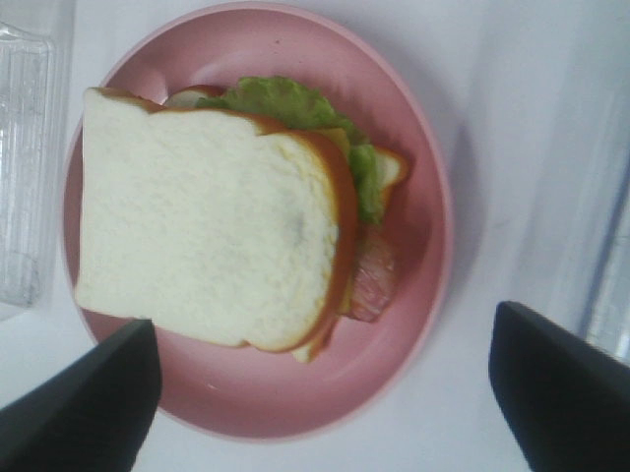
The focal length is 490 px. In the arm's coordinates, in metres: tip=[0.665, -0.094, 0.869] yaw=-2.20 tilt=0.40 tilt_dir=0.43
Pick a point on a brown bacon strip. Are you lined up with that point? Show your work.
Brown bacon strip: at (369, 281)
Going straight down, the gripper lands at: (386, 257)
Gap right in the image ≈ -0.007 m
Gap up in the image ≈ -0.010 m
Image right, in the arm's axes = (cos(yaw), sin(yaw)) = (cos(-2.20), sin(-2.20)) = (-0.589, -0.808)
Image up, in the arm's axes = (-sin(yaw), cos(yaw)) = (0.808, -0.589)
Move = gap right · image right + gap up · image up = -0.007 · (-0.589, -0.808) + (-0.010) · (0.808, -0.589) = (-0.004, 0.012) m
New position = tip + move = (0.665, -0.094) + (-0.004, 0.012) = (0.661, -0.082) m
Length of the move = √((-0.004)² + 0.012²) = 0.013 m
Lined up (within 0.02 m)? 0.013 < 0.02, so yes
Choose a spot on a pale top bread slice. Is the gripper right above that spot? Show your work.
Pale top bread slice: at (203, 226)
Going straight down, the gripper lands at: (386, 257)
Gap right in the image ≈ -0.074 m
Gap up in the image ≈ 0.012 m
Image right, in the arm's axes = (cos(yaw), sin(yaw)) = (cos(-2.20), sin(-2.20)) = (-0.589, -0.808)
Image up, in the arm's axes = (-sin(yaw), cos(yaw)) = (0.808, -0.589)
Move = gap right · image right + gap up · image up = -0.074 · (-0.589, -0.808) + 0.012 · (0.808, -0.589) = (0.053, 0.053) m
New position = tip + move = (0.665, -0.094) + (0.053, 0.053) = (0.718, -0.041) m
Length of the move = √(0.053² + 0.053²) = 0.075 m
Lined up (within 0.02 m)? 0.075 ≥ 0.02, so no
